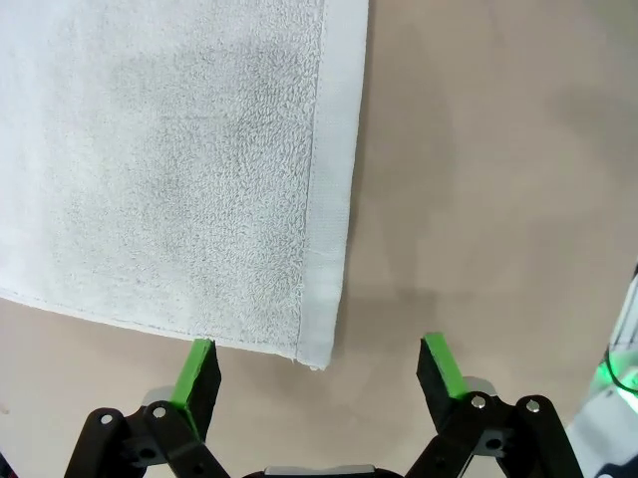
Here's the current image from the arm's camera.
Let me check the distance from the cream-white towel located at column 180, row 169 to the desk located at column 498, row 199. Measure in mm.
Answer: ~140 millimeters
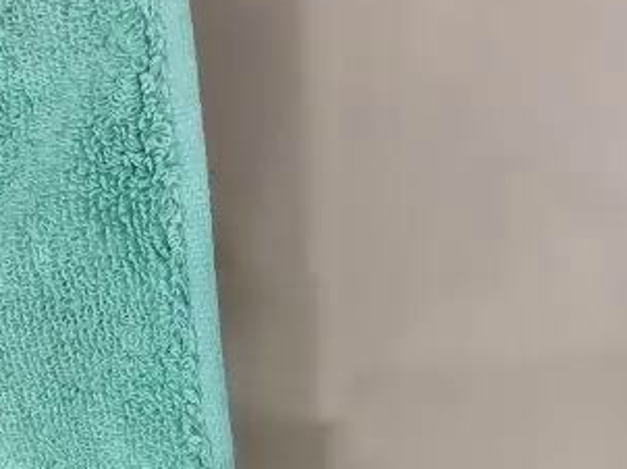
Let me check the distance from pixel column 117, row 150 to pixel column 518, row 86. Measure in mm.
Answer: ~84 millimeters
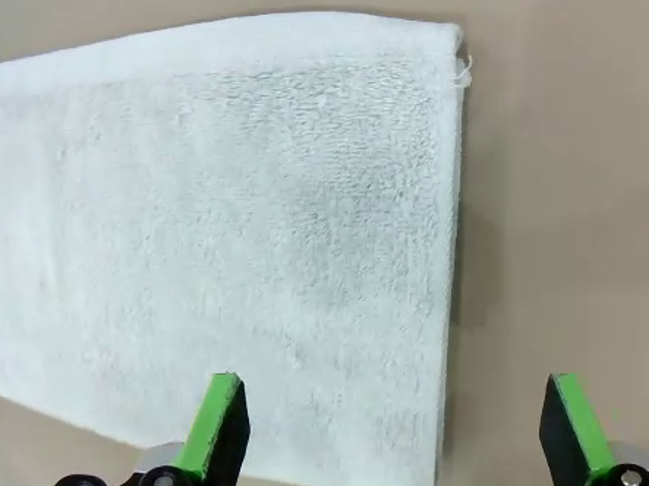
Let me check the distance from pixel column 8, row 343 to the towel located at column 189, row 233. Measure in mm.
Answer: ~148 millimeters
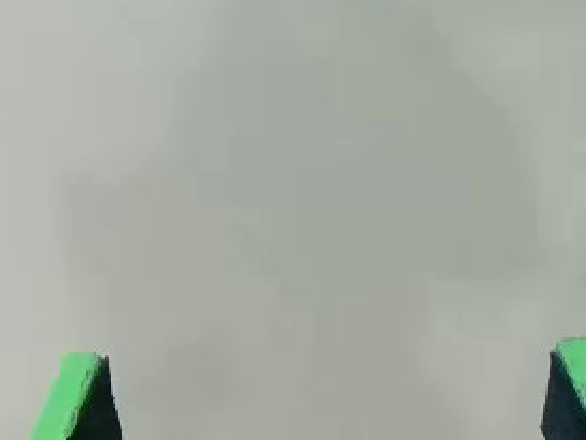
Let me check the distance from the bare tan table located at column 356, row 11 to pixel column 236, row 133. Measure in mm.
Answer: ~58 millimeters
